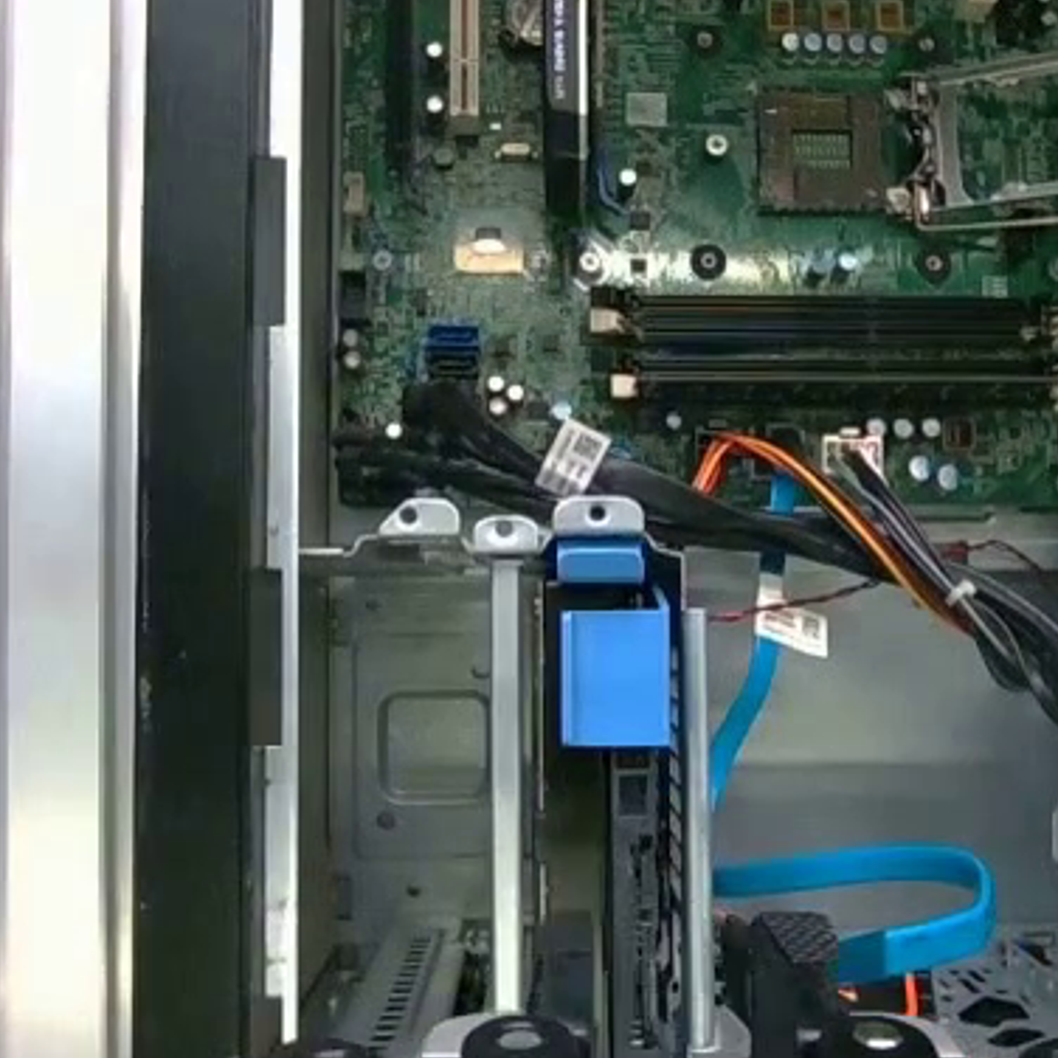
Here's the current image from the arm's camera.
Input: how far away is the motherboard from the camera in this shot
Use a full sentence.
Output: From the viewpoint of this photo, the motherboard is 36.8 cm away.
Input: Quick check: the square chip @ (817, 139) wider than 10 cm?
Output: no
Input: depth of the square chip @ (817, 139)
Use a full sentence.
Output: In this image, the depth of the square chip @ (817, 139) is roughly 36.9 cm.
